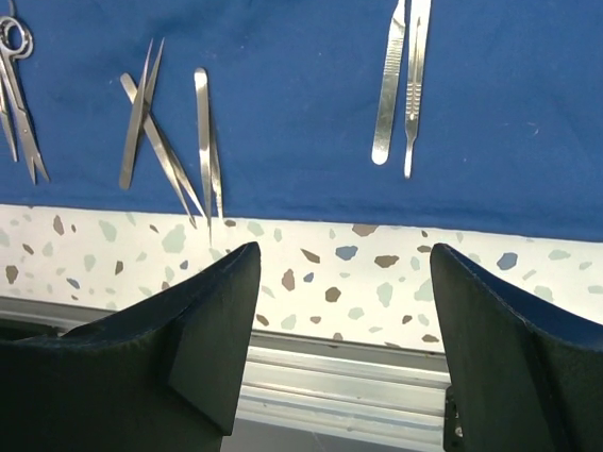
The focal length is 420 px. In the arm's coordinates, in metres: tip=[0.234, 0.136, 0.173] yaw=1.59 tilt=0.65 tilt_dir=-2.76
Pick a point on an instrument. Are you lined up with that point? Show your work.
Instrument: pixel (34, 162)
Going straight down, the gripper lands at: (403, 171)
Gap right in the picture ≈ -0.327 m
Gap up in the picture ≈ -0.008 m, ignoring height (the point only appears above the landing spot because of the viewpoint)
Picture right, in the arm's axes = (cos(yaw), sin(yaw)) = (cos(1.59), sin(1.59)) = (-0.019, 1.000)
Picture up, in the arm's axes = (-sin(yaw), cos(yaw)) = (-1.000, -0.019)
Move = gap right × picture right + gap up × picture up = -0.327 × (-0.019, 1.000) + (-0.008) × (-1.000, -0.019) = (0.014, -0.327) m
Goal = tip + move = (0.234, 0.136) + (0.014, -0.327) = (0.248, -0.191) m
Length of the move = √(0.014² + (-0.327)²) = 0.327 m
Lined up (within 0.02 m)? 0.327 ≥ 0.02, so no
